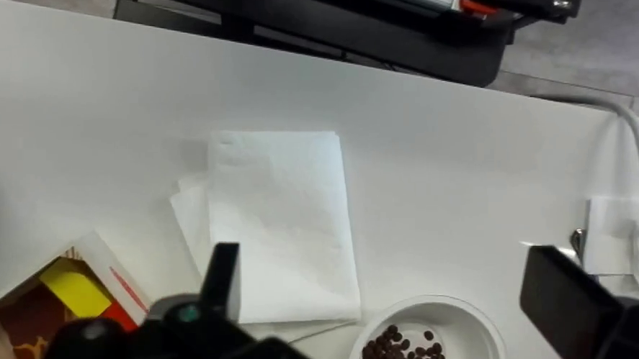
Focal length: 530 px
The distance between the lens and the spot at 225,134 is 490 mm.
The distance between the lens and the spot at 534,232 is 551 mm.
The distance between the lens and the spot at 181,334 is 105 mm.
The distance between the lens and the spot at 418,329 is 535 mm.
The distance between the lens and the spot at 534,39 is 1439 mm.
